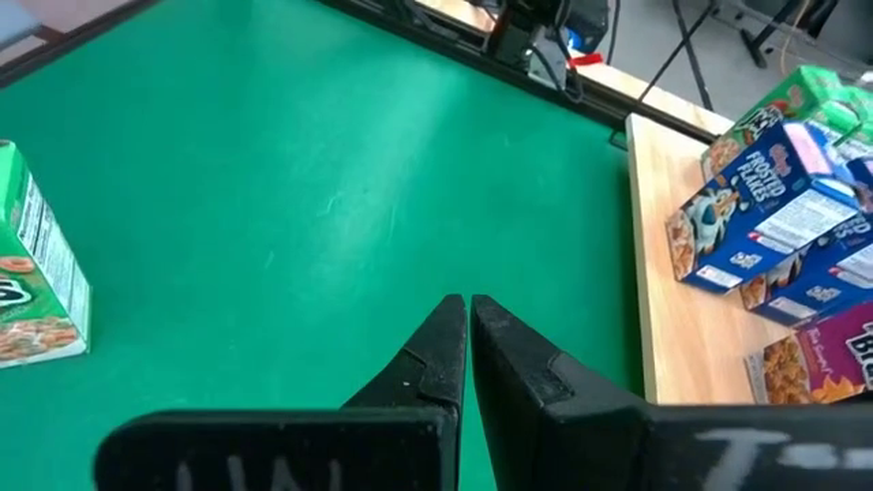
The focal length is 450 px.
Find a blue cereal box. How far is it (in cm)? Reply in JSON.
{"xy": [778, 198], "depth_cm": 29.3}
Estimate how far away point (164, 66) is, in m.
0.404
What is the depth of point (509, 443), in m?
0.073
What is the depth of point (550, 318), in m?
0.357
